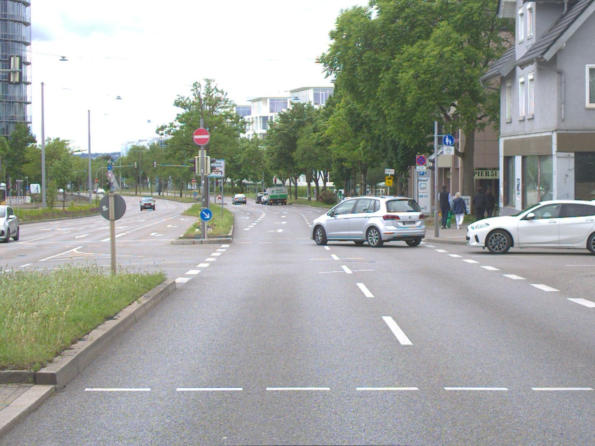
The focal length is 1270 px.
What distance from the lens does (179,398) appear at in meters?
9.66

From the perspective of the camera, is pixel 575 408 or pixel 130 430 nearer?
pixel 130 430

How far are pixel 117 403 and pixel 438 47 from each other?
1998 inches

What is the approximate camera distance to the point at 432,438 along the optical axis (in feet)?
27.0

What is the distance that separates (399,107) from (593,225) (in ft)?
90.0

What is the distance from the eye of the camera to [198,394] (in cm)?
989

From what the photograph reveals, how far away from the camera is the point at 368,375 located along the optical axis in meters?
10.9

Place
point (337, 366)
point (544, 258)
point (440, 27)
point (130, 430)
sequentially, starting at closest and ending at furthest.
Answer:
point (130, 430) < point (337, 366) < point (544, 258) < point (440, 27)

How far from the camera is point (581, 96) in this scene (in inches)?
1709

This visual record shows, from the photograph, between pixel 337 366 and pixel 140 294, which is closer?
pixel 337 366

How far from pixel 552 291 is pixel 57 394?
484 inches

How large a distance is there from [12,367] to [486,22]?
51665 millimetres

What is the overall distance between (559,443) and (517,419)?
94 cm

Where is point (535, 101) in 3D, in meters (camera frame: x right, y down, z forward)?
(9.35, -4.74, 49.95)

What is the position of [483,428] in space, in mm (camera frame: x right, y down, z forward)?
(1237, 1359, 8478)

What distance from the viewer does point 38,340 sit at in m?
10.8

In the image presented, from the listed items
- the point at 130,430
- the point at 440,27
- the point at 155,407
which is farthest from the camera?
the point at 440,27

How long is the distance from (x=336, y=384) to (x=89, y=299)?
5.36 metres

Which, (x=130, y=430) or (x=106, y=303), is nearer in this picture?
(x=130, y=430)

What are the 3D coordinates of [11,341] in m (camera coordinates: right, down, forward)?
(-2.44, 1.00, 10.87)

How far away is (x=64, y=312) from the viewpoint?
1322cm

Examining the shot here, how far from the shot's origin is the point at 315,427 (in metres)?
8.58

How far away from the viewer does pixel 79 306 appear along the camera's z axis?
14100mm
